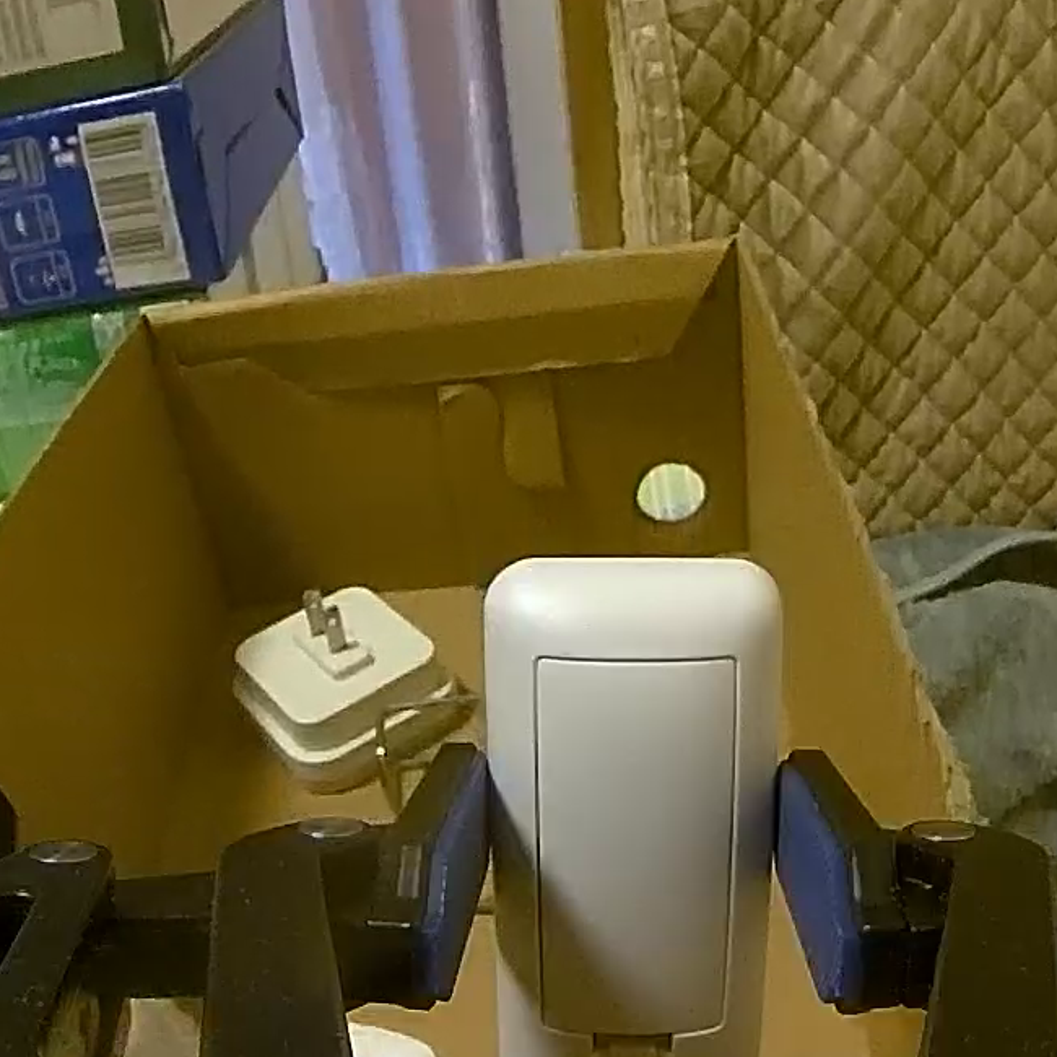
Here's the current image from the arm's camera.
Give your best guess for how wide the white plug adapter located at <332, 670> is.
6.2 centimetres
